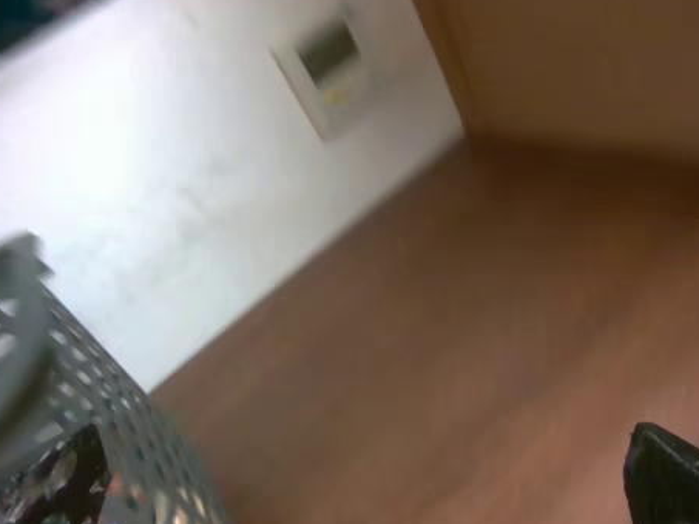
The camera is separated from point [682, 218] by 468 mm.
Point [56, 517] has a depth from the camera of 77 mm.
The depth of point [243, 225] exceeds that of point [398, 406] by 216 mm.
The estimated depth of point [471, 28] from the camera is 677 mm.
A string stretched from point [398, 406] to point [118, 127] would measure 430 mm.
